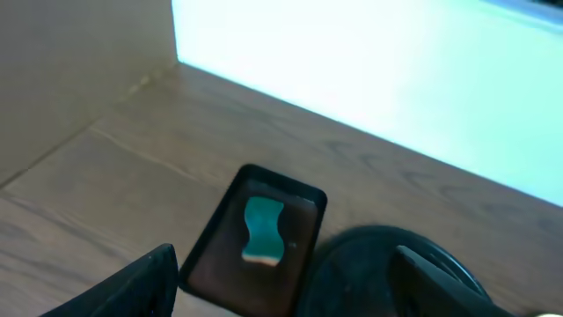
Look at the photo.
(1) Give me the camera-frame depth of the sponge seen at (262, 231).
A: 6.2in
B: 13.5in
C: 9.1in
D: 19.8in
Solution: D
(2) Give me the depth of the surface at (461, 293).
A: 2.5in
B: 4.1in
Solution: A
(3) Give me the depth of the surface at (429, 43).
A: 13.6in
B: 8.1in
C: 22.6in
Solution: C
